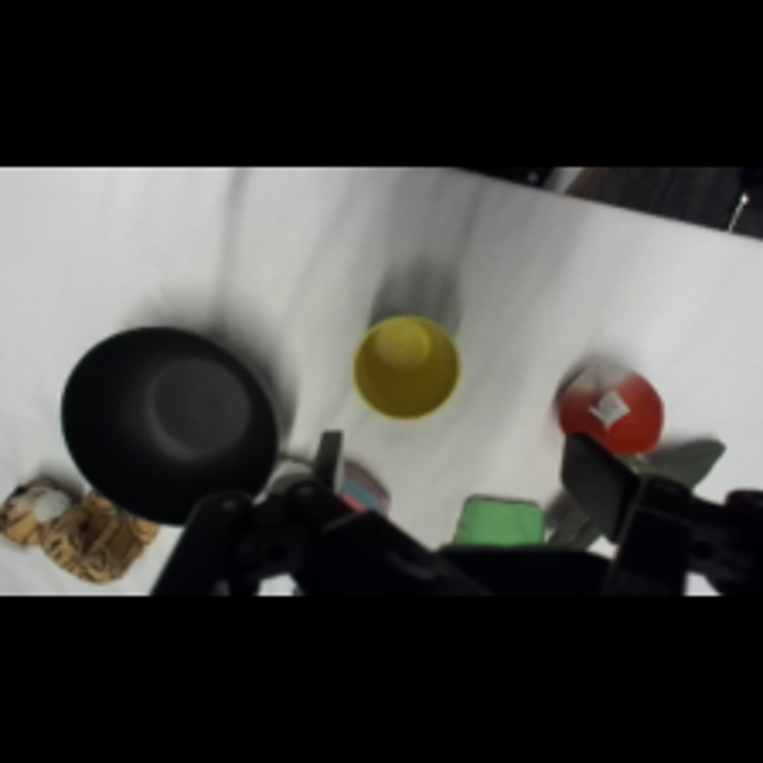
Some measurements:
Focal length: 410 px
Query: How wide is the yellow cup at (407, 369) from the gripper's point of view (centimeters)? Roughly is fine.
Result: approx. 8cm
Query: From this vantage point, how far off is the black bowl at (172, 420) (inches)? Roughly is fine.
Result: approx. 15in
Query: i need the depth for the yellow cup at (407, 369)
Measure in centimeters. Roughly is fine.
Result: approx. 38cm
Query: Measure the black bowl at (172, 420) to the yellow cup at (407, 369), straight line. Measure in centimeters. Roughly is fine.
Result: approx. 23cm
